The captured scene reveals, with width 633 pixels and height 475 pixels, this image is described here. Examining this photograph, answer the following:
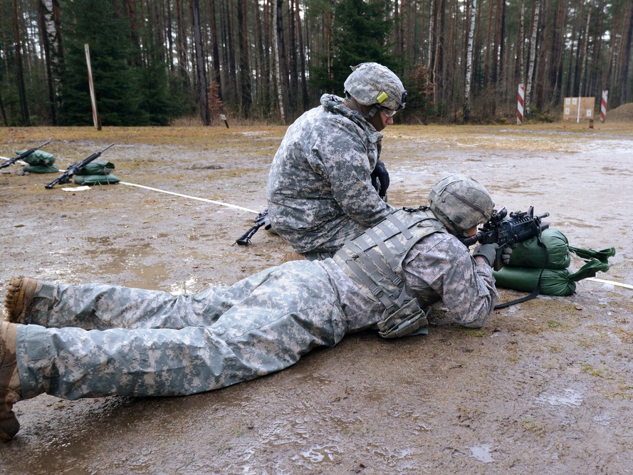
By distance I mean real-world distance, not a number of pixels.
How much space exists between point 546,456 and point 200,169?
10372mm

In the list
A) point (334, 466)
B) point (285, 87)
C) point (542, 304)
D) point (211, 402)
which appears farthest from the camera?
point (285, 87)

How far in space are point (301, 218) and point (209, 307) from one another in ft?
3.36

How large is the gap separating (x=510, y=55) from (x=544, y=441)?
2165 inches

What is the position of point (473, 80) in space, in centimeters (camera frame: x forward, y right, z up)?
(3801, 1132, 1132)

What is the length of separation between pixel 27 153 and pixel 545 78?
36.5m

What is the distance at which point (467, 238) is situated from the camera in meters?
3.18

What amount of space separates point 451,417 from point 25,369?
182cm

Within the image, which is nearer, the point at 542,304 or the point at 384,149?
the point at 542,304

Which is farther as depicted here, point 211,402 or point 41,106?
point 41,106

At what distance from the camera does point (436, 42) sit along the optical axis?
35202 millimetres

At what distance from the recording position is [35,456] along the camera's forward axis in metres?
2.17

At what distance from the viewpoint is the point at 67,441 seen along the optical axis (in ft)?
7.48

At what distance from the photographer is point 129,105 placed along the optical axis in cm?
2535

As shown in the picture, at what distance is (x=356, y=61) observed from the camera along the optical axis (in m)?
26.3

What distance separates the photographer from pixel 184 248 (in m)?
5.48

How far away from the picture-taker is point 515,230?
3513 millimetres

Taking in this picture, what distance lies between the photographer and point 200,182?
9.79 m

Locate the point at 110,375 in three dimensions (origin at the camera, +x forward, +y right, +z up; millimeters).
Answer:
(2273, -887, -594)

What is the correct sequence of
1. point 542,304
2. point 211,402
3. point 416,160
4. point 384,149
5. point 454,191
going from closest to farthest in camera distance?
point 211,402
point 454,191
point 542,304
point 416,160
point 384,149

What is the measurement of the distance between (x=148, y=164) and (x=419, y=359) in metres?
10.8

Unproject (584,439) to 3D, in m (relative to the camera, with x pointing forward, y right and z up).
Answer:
(2.22, 1.13, -0.85)

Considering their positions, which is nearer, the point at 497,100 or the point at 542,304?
the point at 542,304
